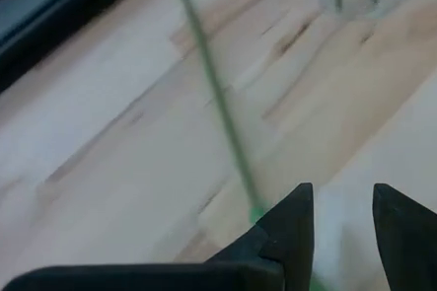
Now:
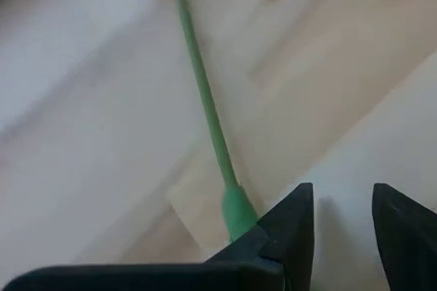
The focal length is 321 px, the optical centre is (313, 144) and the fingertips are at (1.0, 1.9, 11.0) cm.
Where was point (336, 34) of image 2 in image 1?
[335, 81]
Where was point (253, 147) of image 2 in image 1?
[271, 173]
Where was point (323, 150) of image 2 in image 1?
[330, 173]
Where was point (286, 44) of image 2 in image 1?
[294, 91]
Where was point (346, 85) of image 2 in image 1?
[346, 121]
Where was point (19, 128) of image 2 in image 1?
[70, 167]
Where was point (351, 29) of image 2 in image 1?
[347, 77]
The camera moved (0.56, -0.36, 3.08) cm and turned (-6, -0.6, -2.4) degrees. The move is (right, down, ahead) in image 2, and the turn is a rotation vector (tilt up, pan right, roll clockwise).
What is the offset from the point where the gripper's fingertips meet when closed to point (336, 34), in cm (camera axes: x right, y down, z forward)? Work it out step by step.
In image 1: (335, 81)
Lens distortion: small, but the shift is too small to rely on once the turn is undone
Estimated depth ≈ 14.7 cm
Right of the camera = (x − centre x) × depth / focal length = (336 − 313) × 14.7 / 321 = 1.1 cm
Down from the camera = (y − centre y) × depth / focal length = (34 − 144) × 14.7 / 321 = -5.0 cm
Offset = (right, down, depth) − fingertips = (1.1, -5.0, 14.7) − (1.0, 1.9, 11.0) = (0.1, -6.9, 3.7) cm
Would the fingertips close on that exact spot? no
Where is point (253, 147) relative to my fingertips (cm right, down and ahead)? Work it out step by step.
In image 1: (271, 173)
Lens distortion: small
Without the rotation = (271, 173) rotated by (6, 0.6, 2.4) degrees = (274, 138)
Parallax in x = 274 − 253 = 21 px
Pixels from centre = 274 − 313 = -39 px
Depth = (focal length × move right − pixels from centre × move ahead) / parallax = (321 × 0.56 − (-39) × 3.08) / 21 = (179.76 − (-120.12)) / 21 = 299.88 / 21 = 14.3 cm
Right of the camera = (x − centre x) × depth / focal length = (253 − 313) × 14.3 / 321 = -2.7 cm
Down from the camera = (y − centre y) × depth / focal length = (147 − 144) × 14.3 / 321 = 0.1 cm
Offset = (right, down, depth) − fingertips = (-2.7, 0.1, 14.3) − (1.0, 1.9, 11.0) = (-3.7, -1.8, 3.3) cm
Would the fingertips close on that exact spot? no
